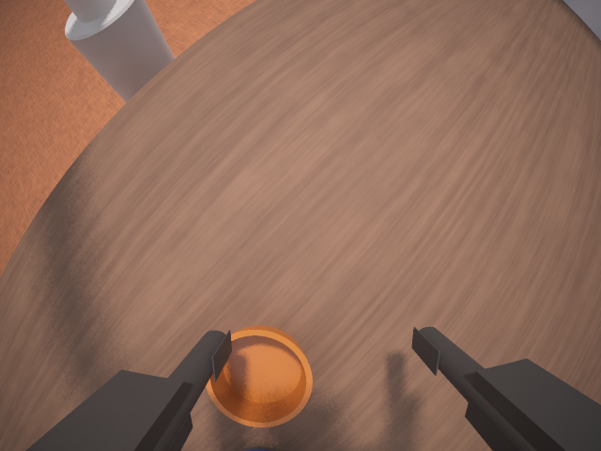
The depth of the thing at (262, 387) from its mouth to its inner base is 1 inch.
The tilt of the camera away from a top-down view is 9°.
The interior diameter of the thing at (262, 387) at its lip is 2 inches.
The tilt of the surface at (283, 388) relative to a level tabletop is 0°.
